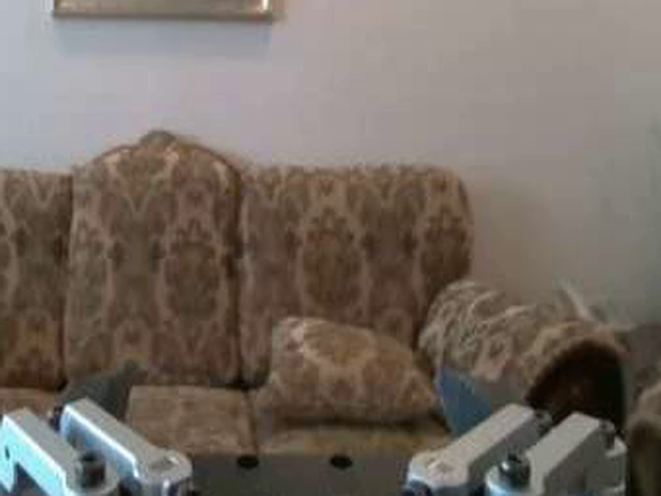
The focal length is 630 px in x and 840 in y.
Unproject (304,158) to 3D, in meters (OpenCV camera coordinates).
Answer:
(-0.102, -0.243, 2.280)

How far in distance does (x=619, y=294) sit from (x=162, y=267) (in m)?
1.673

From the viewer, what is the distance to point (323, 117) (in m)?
2.286

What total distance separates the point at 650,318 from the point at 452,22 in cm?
109.8

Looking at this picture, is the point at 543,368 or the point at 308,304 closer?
the point at 543,368

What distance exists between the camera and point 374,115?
2.315 metres

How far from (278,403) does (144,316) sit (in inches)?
21.58

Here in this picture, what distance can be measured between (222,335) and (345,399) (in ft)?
1.682

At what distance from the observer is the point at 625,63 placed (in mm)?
2459

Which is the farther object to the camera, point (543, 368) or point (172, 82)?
point (172, 82)

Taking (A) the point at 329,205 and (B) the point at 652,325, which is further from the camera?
(B) the point at 652,325

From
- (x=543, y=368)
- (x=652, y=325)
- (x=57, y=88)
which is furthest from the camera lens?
(x=652, y=325)

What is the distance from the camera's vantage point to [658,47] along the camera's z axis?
247.7cm

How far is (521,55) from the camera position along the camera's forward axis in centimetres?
239.3

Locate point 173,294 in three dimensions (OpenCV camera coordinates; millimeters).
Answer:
(-482, 107, 1902)

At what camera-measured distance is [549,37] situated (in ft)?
7.896

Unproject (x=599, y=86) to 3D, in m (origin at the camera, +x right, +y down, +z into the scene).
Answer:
(0.981, -0.452, 2.447)

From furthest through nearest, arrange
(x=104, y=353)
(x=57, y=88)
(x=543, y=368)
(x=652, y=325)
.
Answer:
(x=652, y=325), (x=57, y=88), (x=104, y=353), (x=543, y=368)

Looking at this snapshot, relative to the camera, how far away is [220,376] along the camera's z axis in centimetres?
189.8

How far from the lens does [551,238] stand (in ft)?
8.005

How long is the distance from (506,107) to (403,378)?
1.105 metres

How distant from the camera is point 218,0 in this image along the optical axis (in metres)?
2.204

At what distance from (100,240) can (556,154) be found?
64.77 inches
